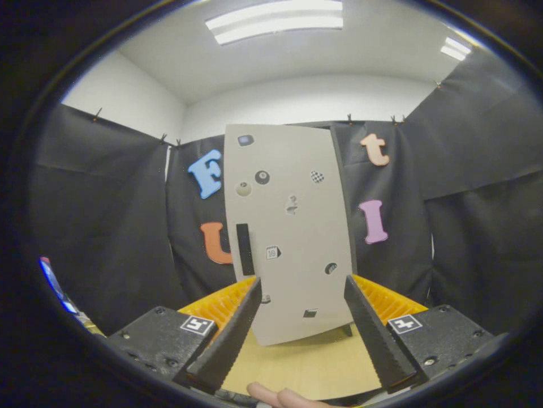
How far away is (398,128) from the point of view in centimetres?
96.9

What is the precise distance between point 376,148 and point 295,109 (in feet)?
2.764

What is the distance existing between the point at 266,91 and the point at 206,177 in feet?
4.073

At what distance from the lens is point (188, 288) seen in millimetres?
1114

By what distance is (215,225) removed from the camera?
3.748 ft

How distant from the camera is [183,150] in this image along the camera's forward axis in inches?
51.35

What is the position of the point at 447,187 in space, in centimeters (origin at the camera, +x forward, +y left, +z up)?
(60.6, -90.8, 10.7)

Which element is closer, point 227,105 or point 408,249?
point 408,249

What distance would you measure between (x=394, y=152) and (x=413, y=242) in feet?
2.392

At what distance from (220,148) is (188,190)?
1.372 feet

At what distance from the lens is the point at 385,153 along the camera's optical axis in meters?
1.029

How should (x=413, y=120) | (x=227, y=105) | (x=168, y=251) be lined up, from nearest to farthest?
(x=413, y=120) < (x=168, y=251) < (x=227, y=105)

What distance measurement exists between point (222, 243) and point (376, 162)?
46.40 inches

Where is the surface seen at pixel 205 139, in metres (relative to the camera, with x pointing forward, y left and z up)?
(1.258, 0.528, 0.559)

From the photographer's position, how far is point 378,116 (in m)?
1.217

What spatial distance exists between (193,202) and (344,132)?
1.220m

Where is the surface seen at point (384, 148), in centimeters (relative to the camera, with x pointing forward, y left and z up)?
(103.5, -77.5, 45.7)

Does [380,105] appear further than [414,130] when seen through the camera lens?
Yes

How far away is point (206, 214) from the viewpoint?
1.174 meters

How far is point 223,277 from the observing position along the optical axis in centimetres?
108.7

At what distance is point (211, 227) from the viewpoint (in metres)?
1.148

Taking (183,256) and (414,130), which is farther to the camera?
(183,256)

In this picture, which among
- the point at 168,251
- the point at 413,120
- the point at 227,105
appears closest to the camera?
the point at 413,120
